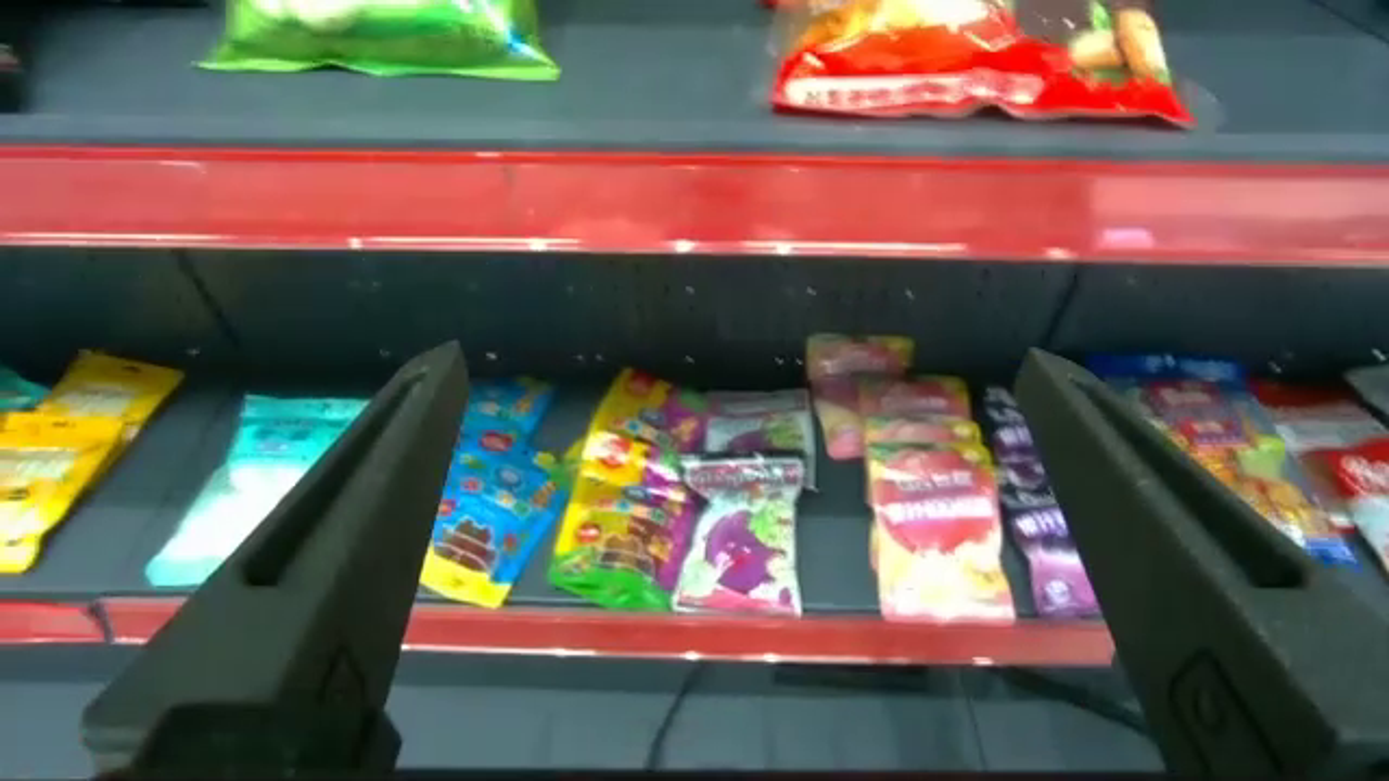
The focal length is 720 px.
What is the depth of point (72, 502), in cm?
62.1
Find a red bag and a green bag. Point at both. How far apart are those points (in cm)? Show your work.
Red bag: at (979, 53), depth ~ 29.7 cm
Green bag: at (372, 33), depth ~ 32.6 cm
Offset in the image plane ~ 26.7 cm
Depth offset = 32.6 - 29.7 = 2.9 cm
Distance = sqrt(offset in the image plane**2 + depth offset**2) = sqrt(26.7**2 + 2.9**2) = 26.9 cm
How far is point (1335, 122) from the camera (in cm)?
31.0
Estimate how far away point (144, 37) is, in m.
0.366
